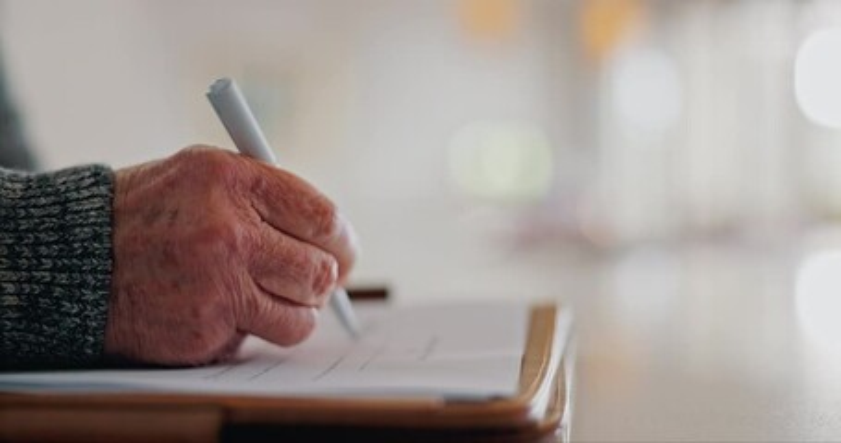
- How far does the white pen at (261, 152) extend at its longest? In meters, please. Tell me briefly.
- Measured end to end, the white pen at (261, 152) is approximately 0.130 meters.
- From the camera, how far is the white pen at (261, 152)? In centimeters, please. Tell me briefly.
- The distance between the lens and the white pen at (261, 152) is 76.7 centimeters.
